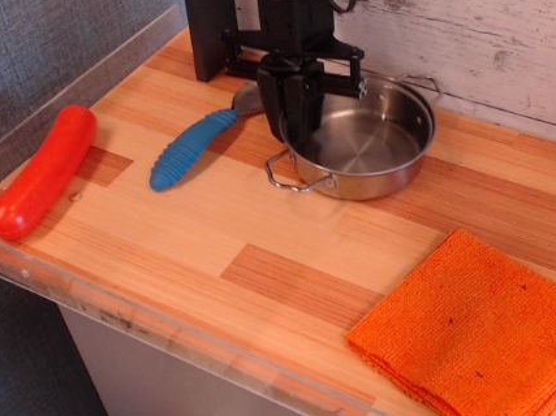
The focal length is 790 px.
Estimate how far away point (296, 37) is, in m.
0.481
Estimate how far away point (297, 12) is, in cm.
47.4
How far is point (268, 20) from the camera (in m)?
0.484
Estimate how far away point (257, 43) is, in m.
0.500
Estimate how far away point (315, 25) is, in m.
0.495
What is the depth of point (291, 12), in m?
0.474
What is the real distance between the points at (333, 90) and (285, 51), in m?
0.038
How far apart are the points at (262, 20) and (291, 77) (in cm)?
4.1
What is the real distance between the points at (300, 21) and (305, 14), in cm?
0.7
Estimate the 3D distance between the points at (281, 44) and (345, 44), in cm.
3.9
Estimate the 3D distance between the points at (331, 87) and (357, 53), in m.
0.030
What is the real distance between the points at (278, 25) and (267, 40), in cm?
1.4
